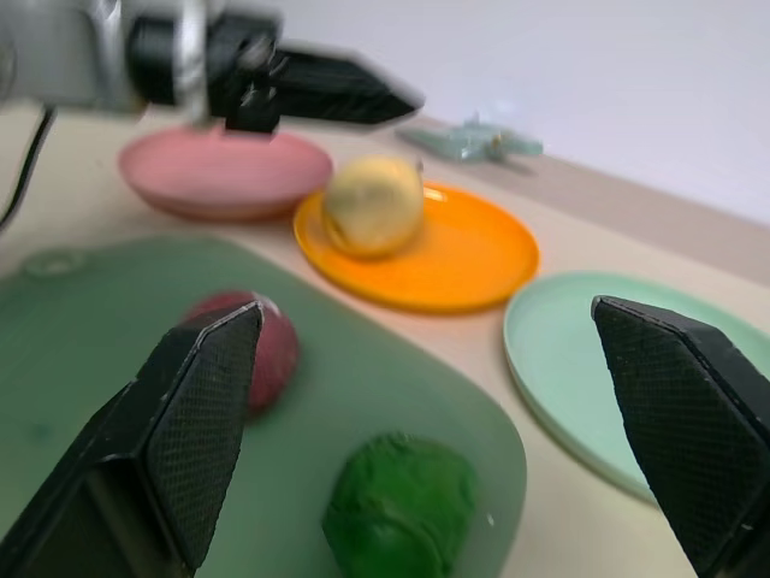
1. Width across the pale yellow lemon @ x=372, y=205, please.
0.072 m
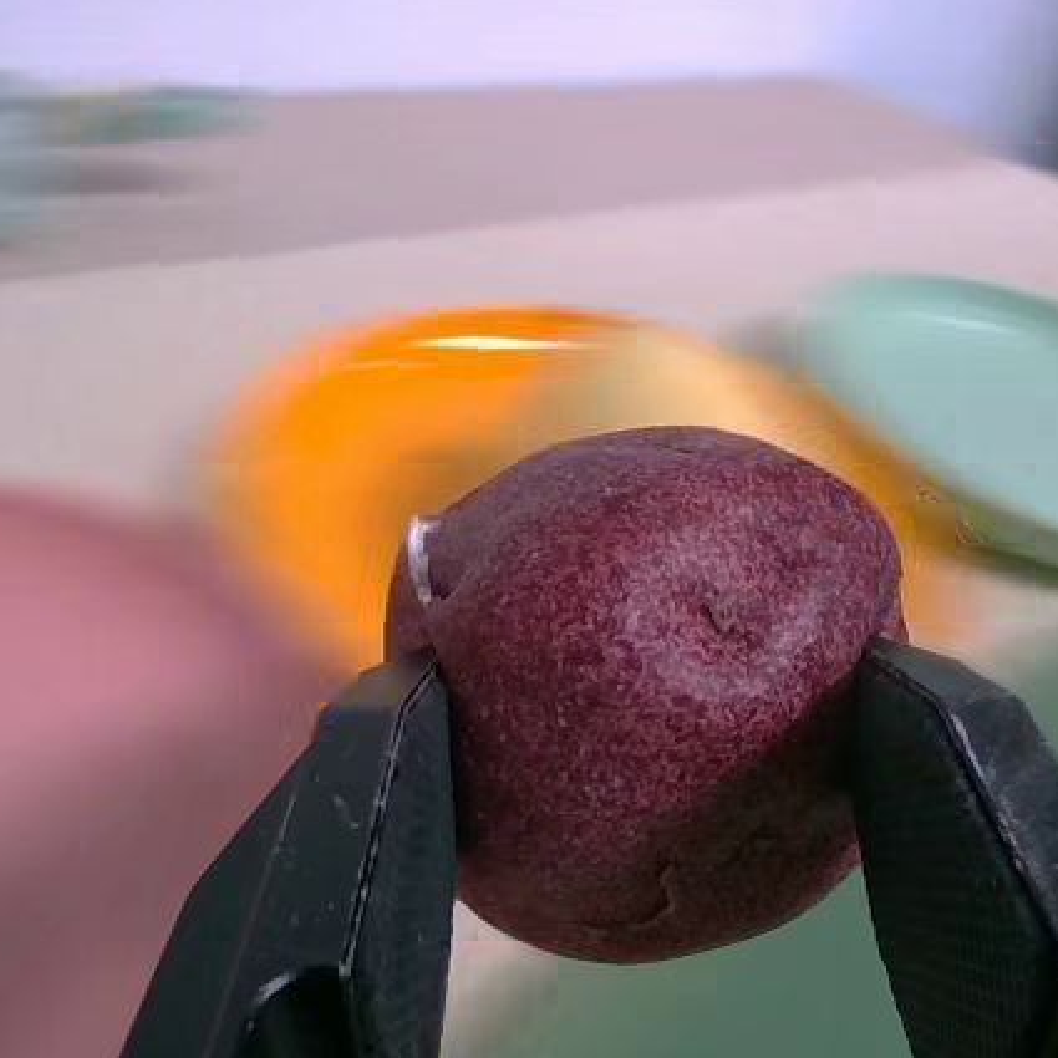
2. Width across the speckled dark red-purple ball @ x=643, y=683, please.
0.047 m
